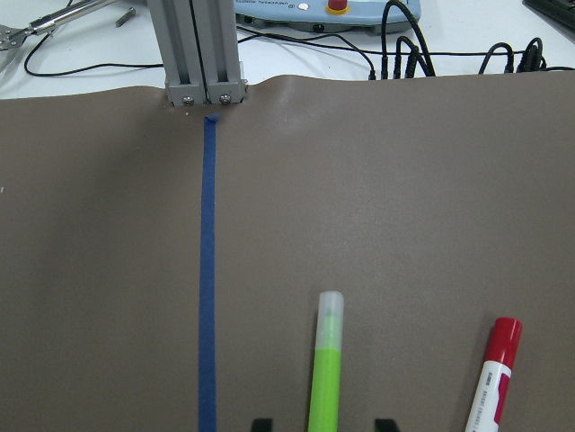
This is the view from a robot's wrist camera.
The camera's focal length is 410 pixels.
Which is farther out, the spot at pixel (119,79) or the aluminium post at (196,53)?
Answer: The spot at pixel (119,79).
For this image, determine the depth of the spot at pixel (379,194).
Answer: 327 mm.
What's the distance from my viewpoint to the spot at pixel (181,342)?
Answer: 257 mm.
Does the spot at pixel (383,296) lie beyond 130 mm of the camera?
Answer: Yes.
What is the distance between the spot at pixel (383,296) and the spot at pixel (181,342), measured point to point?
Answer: 134 mm.
